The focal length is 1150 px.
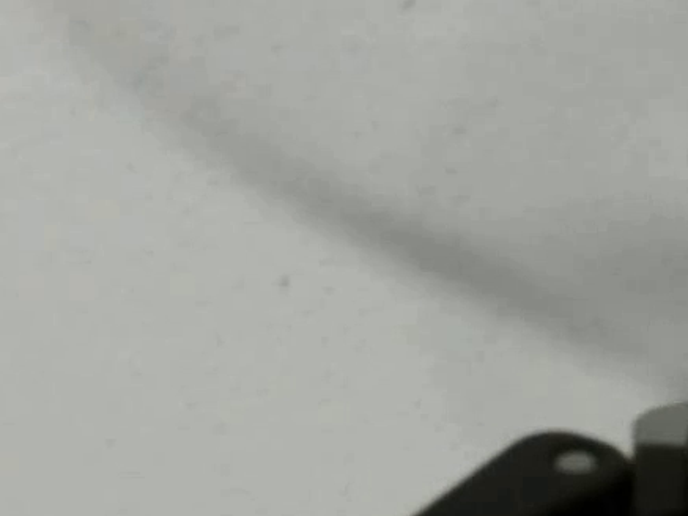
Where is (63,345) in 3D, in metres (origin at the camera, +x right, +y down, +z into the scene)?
(-0.042, 0.014, 0.194)

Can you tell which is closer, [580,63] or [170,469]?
[580,63]

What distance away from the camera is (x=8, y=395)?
20.1 centimetres

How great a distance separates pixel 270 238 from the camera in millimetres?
175

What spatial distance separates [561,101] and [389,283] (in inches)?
1.56

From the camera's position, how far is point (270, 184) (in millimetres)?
170

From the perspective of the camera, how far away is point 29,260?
0.186m

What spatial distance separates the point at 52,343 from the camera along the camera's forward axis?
0.194 m

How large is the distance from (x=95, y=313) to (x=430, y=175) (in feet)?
0.192

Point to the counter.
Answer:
(63, 406)

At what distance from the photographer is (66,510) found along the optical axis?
214 mm

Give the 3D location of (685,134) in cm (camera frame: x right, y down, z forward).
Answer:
(4.6, -1.7, 15.1)

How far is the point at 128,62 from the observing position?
165 millimetres

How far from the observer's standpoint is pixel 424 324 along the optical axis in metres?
0.178

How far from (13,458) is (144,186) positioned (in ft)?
0.201

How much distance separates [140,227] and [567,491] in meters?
0.088

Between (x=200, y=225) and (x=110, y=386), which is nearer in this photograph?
(x=200, y=225)

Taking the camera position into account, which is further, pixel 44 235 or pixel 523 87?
pixel 44 235
